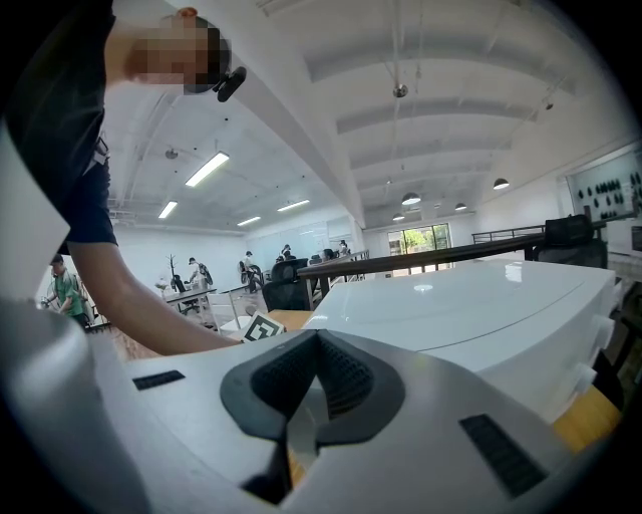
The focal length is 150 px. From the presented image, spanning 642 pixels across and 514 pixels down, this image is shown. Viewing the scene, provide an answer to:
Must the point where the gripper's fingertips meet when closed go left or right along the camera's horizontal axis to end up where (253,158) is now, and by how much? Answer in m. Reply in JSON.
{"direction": "left", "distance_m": 1.633}

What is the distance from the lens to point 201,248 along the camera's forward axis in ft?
16.635

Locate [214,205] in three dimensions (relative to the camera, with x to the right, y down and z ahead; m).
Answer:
(-4.122, -1.964, 5.088)

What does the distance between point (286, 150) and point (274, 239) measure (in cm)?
356.7

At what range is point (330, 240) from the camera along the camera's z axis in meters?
5.813

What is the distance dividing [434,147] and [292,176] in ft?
14.668

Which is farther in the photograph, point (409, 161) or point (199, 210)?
point (199, 210)

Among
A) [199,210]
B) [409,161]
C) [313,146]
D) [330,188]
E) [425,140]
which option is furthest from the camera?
[199,210]

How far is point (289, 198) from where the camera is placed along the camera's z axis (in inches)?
226.78

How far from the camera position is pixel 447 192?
5.645 metres

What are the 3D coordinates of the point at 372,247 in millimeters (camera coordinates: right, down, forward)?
(2225, -323, 6067)

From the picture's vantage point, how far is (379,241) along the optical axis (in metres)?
6.050

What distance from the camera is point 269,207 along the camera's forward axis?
5974 millimetres

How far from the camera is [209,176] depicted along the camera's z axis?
132.97 inches

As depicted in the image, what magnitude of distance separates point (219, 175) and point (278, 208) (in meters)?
2.717

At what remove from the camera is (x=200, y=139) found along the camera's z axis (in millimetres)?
2086

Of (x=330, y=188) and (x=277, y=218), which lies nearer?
(x=330, y=188)

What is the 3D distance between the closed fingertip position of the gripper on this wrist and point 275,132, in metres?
1.520

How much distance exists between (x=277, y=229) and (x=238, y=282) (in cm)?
291.4

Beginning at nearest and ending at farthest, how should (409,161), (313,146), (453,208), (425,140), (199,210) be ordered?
(313,146), (425,140), (409,161), (199,210), (453,208)

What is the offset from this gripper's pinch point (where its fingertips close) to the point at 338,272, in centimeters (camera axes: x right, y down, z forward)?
(12.8, 5.5, 82.5)

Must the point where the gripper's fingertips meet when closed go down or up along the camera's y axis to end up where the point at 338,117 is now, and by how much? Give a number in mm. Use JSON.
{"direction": "up", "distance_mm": 2879}

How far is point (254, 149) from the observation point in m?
2.919

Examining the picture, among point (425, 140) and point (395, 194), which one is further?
point (395, 194)

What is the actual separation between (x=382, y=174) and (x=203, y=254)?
24.307 feet

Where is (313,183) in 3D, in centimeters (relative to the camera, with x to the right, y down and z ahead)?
(-20.2, -258.6, 511.5)

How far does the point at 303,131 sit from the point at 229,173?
3.600 m
